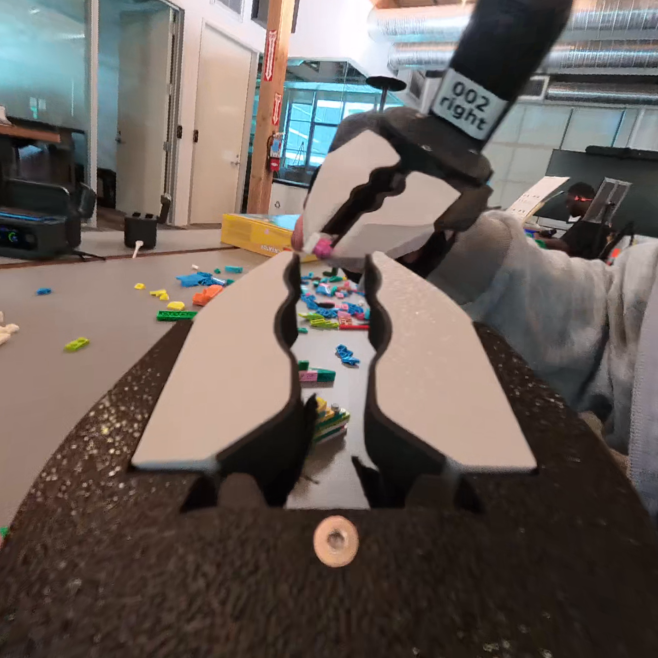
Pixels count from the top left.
- distance from camera to the grey table at <33, 368> (inches): 10.4
- camera depth of the plate at <317, 242> (inches): 5.6
- distance from point <110, 147> to the plate at <317, 242> (inches): 215.5
